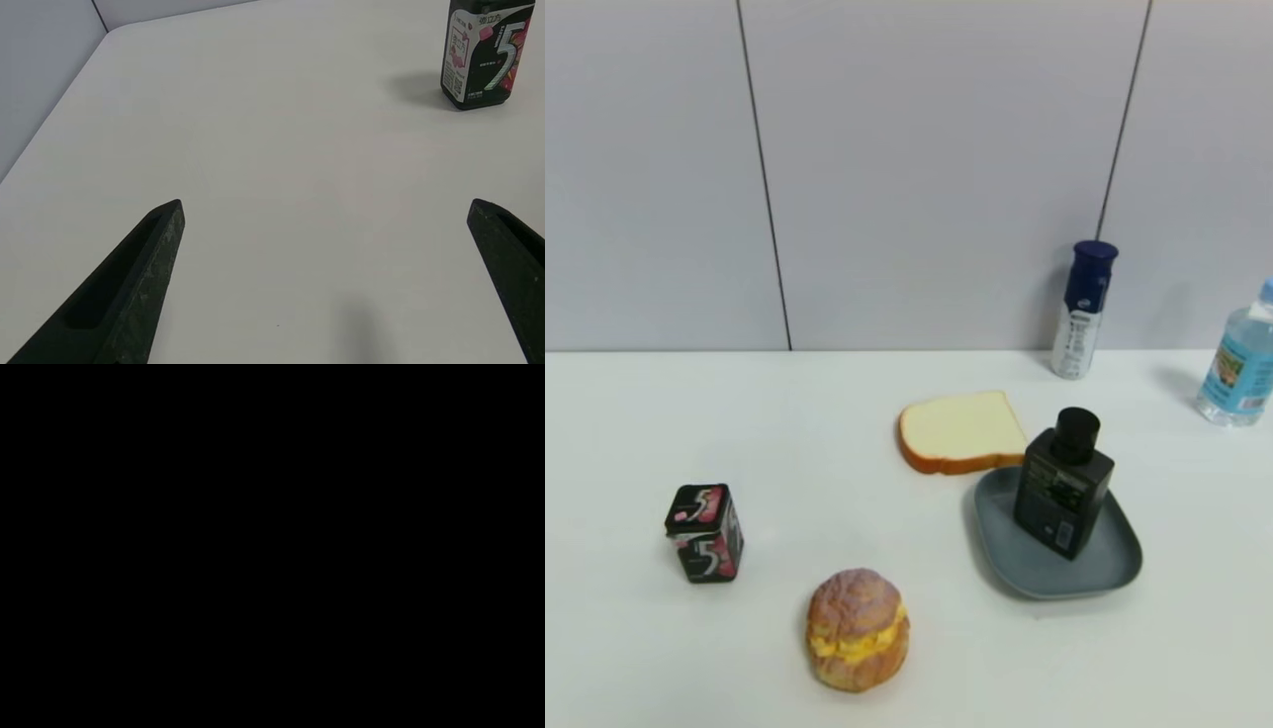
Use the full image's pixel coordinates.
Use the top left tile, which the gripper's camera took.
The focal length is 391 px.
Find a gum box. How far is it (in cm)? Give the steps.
Location: (482, 54)
Endpoints: (444, 48), (519, 57)
Span in pixels = sqrt((519 - 444)^2 + (57 - 48)^2) = 76 px
Real span ≈ 5.1 cm
Depth = focal length * real span / span in pixels = 391 * 5.1 / 76 = 26.2 cm
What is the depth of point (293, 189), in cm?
26.0
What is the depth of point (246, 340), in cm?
18.9
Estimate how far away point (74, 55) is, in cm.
47.5
